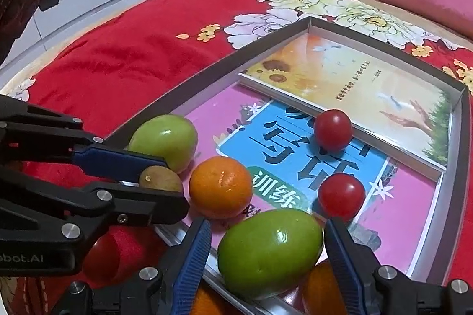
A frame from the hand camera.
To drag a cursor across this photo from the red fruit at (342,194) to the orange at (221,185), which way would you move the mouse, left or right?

left

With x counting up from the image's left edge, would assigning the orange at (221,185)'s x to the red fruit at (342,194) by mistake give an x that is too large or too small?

too small

